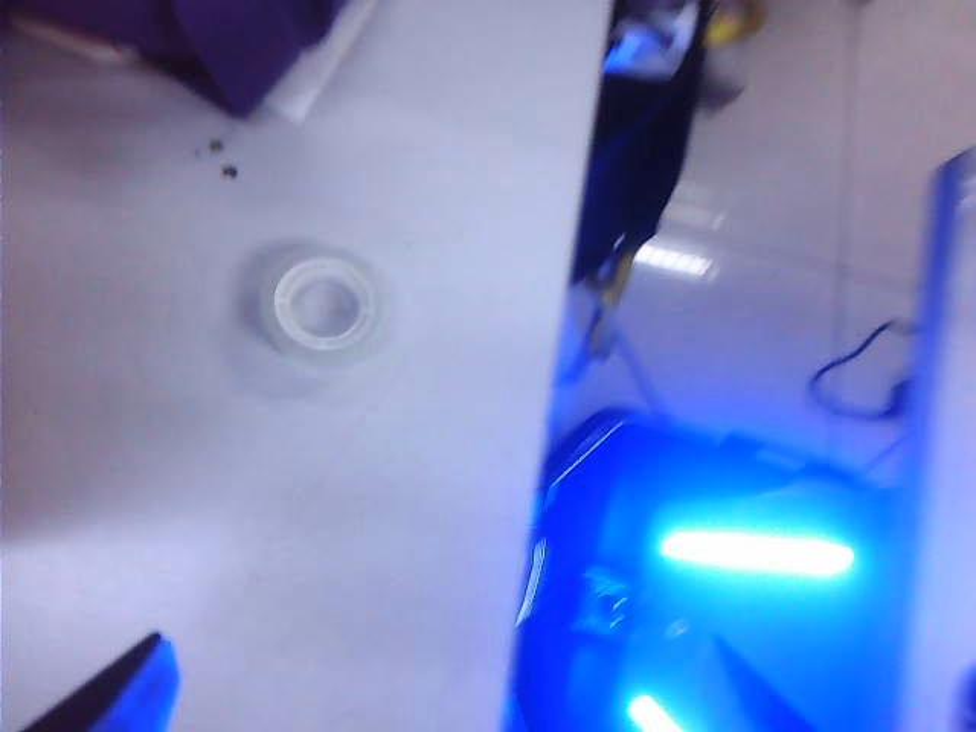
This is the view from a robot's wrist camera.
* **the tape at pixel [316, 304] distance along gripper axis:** 8 inches
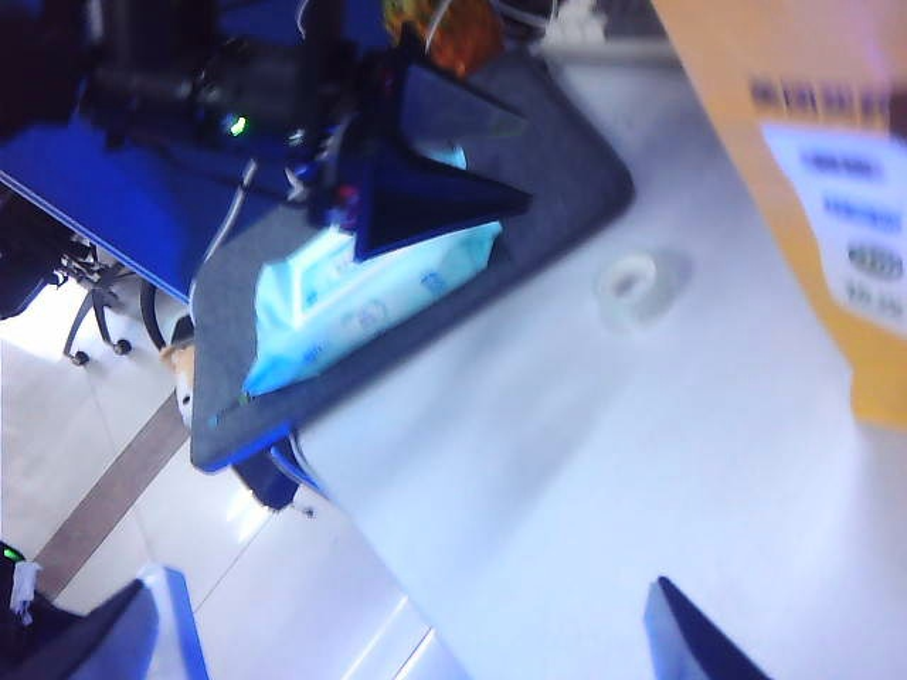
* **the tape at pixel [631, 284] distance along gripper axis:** 12 inches
